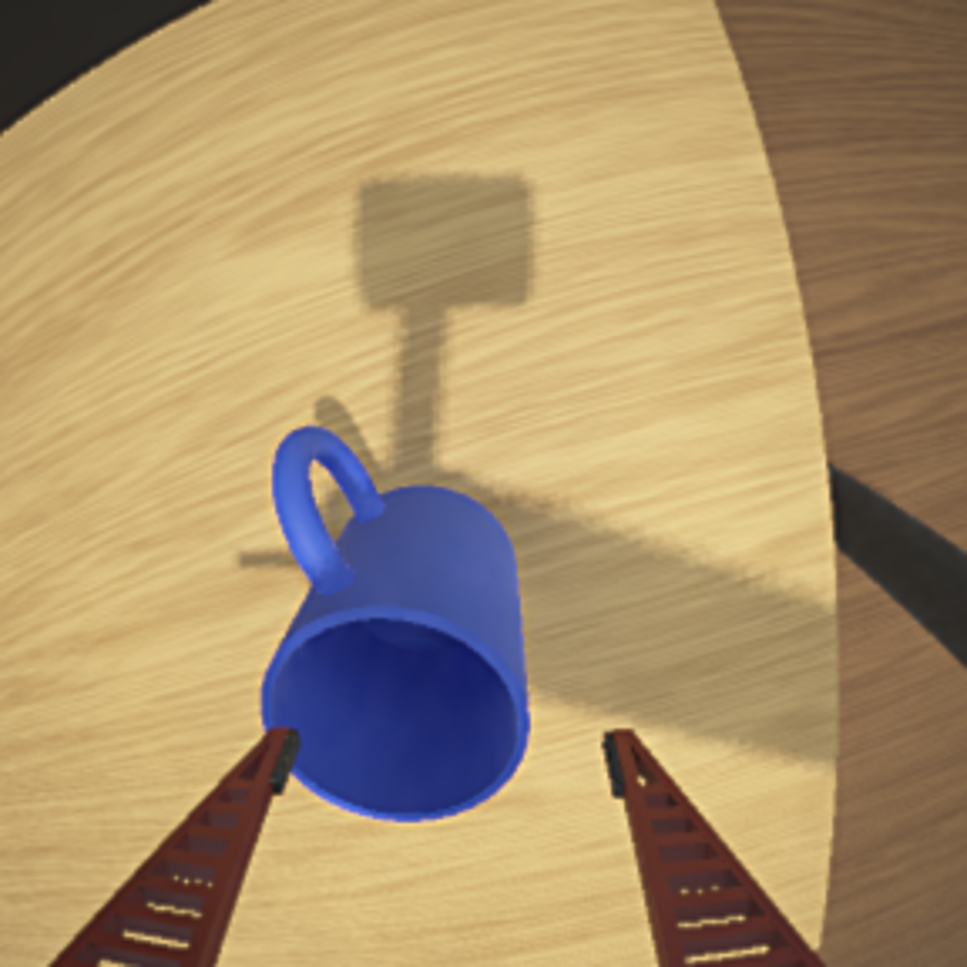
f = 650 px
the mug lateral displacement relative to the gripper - left 2.5 cm
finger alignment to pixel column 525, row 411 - right 2.1 cm and up 5.2 cm
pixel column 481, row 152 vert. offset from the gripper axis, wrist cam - up 13.8 cm
